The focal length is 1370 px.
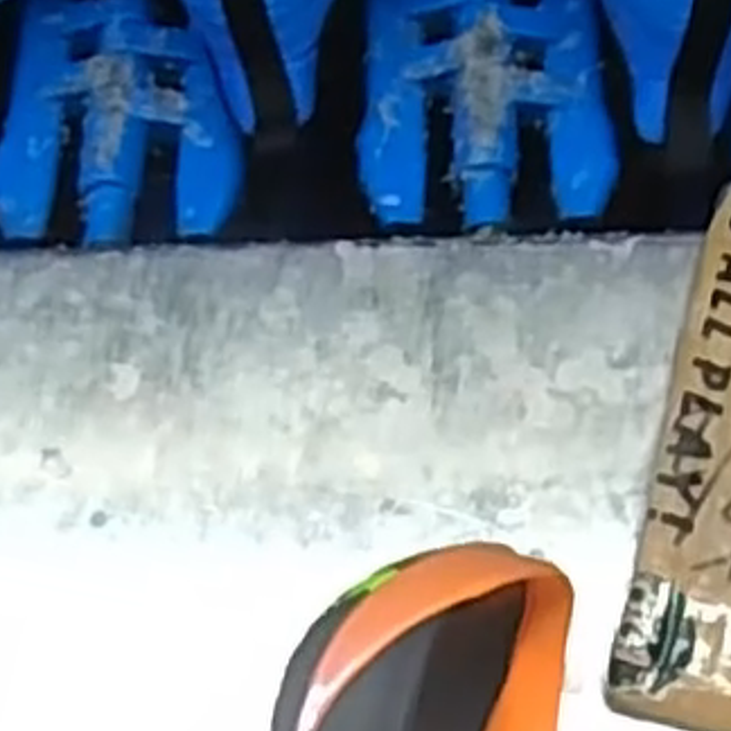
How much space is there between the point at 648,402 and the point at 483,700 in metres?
0.128

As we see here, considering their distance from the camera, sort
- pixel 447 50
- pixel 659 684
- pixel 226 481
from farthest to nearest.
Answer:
pixel 447 50, pixel 226 481, pixel 659 684

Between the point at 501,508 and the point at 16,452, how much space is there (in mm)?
155

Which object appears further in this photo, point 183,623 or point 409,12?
point 409,12

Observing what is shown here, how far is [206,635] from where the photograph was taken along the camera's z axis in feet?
1.357

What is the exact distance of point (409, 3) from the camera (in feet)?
1.792

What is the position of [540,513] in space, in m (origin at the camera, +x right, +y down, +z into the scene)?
(0.053, 0.045, 0.419)

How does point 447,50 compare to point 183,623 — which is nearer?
point 183,623

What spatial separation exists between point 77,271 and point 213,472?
9.0 cm

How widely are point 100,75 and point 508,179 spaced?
6.48 inches

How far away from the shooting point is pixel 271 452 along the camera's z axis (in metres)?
0.431

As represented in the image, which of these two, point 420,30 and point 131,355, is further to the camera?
point 420,30

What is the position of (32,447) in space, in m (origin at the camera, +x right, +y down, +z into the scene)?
(-0.106, 0.026, 0.438)

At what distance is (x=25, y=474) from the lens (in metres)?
0.435

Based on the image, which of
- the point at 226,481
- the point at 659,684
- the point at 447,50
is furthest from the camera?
the point at 447,50

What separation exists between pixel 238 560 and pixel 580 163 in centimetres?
20.2

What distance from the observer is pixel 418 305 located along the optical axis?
0.450 metres

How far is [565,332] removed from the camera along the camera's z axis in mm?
443

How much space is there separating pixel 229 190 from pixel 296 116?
0.151 ft

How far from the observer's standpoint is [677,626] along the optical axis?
393mm

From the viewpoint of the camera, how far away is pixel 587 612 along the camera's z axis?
0.405m

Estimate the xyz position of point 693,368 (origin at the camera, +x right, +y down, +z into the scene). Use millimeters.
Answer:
(103, 1, 427)

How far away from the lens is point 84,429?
17.34 inches
